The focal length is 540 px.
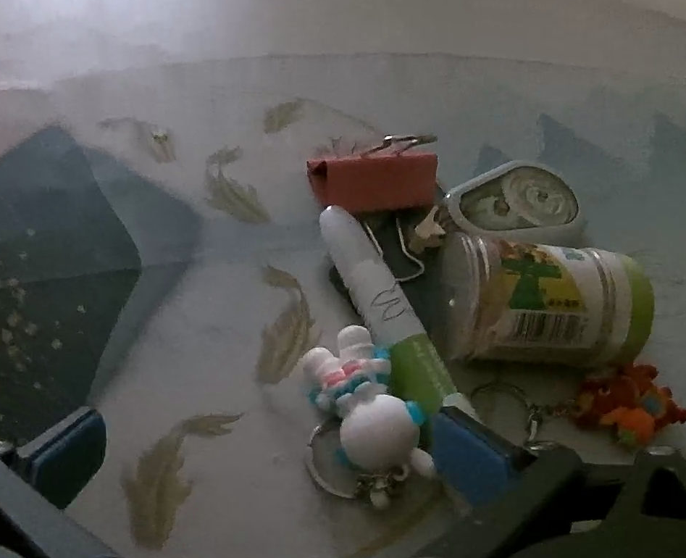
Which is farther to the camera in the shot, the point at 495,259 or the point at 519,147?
the point at 519,147

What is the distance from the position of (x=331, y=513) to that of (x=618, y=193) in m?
0.24

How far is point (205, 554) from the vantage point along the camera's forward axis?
0.477 feet

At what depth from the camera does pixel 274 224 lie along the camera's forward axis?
22.7 centimetres

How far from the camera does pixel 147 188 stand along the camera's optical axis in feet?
0.74

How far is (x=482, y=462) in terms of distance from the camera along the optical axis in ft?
0.38

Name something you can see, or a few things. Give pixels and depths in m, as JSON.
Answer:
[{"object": "white bunny keychain", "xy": [369, 417], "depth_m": 0.160}, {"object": "red binder clip", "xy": [376, 175], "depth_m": 0.224}]

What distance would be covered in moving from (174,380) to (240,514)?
5.2 centimetres

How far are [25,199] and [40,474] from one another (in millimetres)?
161

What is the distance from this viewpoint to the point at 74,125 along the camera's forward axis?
246 millimetres

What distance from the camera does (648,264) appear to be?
25.8 cm

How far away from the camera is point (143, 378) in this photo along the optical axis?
6.92 inches

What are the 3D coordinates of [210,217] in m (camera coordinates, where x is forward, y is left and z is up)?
(0.223, 0.055, 0.026)

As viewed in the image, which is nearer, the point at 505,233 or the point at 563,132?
the point at 505,233

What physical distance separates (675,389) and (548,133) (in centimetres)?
16.9

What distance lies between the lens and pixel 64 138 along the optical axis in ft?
0.79

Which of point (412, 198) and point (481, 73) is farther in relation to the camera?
point (481, 73)

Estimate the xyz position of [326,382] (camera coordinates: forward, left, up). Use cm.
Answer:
(17.6, 0.5, -3.4)
